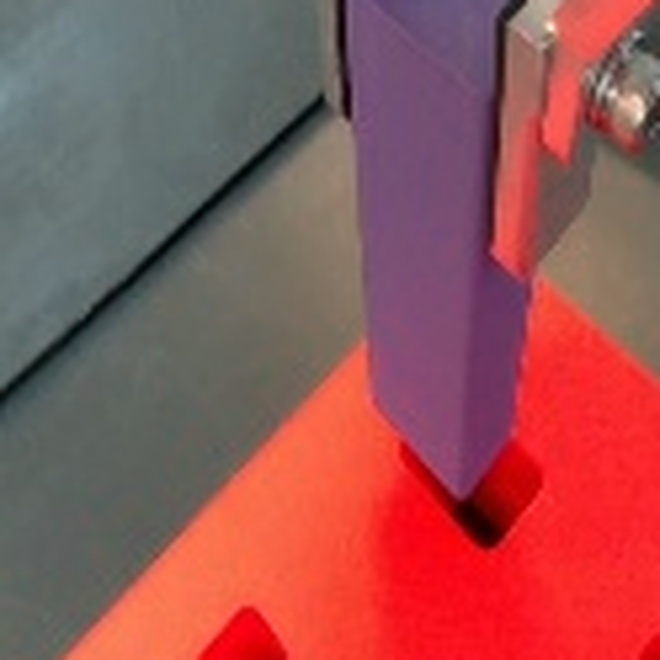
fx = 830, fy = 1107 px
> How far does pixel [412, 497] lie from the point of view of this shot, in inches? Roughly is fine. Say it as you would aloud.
Nine inches
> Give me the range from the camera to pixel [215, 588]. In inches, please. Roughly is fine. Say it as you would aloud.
Nine inches
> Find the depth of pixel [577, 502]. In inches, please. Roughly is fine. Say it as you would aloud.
Eight inches
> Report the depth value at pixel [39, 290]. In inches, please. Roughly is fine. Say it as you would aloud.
Thirteen inches
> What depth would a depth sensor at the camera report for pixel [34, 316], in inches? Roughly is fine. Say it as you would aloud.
Thirteen inches
